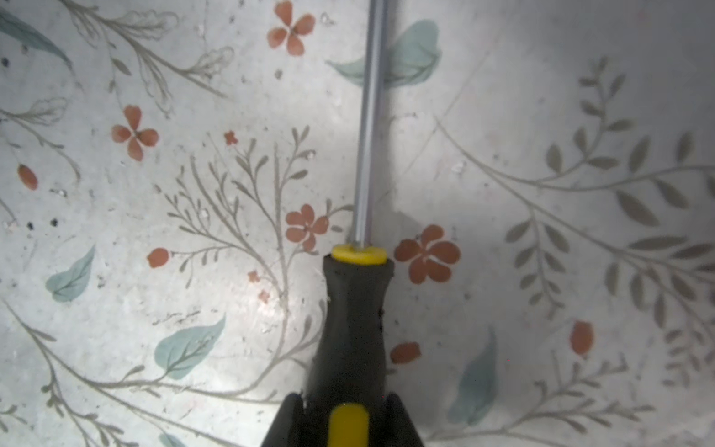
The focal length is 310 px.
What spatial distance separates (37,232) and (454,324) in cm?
13.9

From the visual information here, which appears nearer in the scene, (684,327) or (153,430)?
(684,327)

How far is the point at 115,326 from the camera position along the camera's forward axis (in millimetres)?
101

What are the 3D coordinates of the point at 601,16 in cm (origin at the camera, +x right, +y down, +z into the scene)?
(5.7, -4.5, 7.7)

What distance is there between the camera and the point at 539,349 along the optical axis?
0.090m

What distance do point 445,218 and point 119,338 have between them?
11.5 centimetres

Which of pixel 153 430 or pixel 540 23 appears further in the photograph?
pixel 153 430

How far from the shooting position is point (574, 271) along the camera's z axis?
86mm

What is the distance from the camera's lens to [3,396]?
11.1 cm

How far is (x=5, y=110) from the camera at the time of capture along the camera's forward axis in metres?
0.093

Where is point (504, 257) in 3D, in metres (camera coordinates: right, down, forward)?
(0.040, 0.009, 0.087)

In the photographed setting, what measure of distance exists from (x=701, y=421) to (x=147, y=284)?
169 millimetres

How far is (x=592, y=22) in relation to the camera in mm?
77

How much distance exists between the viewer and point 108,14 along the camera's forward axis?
0.283ft

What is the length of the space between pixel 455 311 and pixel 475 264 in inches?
0.56

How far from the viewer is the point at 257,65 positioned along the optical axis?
0.085 meters

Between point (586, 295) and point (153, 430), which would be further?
point (153, 430)

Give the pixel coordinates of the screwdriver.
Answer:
(356, 311)
